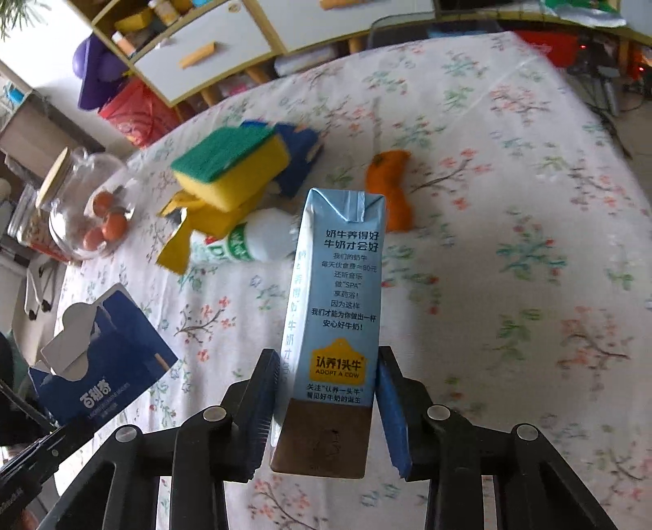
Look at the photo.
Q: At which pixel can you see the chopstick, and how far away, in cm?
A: no chopstick in view
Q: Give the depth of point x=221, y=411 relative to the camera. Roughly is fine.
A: ~7 centimetres
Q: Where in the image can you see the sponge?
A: x=300, y=154
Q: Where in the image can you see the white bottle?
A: x=253, y=240
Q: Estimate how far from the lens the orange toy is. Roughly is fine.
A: ~18 centimetres
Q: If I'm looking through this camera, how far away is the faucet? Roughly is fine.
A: not in view
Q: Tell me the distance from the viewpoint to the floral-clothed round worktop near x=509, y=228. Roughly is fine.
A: ~16 centimetres
